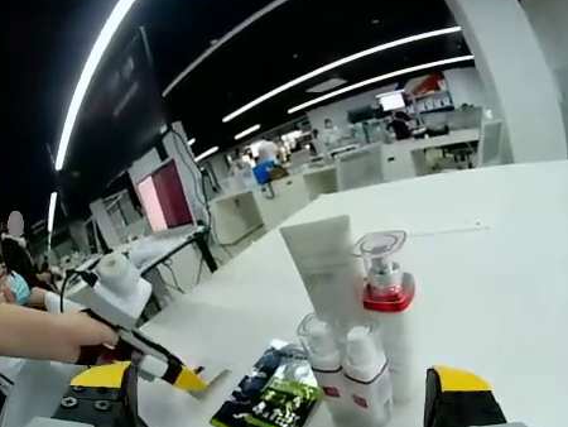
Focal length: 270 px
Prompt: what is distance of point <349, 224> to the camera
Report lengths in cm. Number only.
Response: 19.7

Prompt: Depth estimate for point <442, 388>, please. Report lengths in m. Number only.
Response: 0.071

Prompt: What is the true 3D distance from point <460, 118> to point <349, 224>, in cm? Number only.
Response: 398.6

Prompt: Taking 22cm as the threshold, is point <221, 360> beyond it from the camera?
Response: yes

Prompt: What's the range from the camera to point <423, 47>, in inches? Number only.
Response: 163.5

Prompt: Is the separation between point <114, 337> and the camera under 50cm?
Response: yes

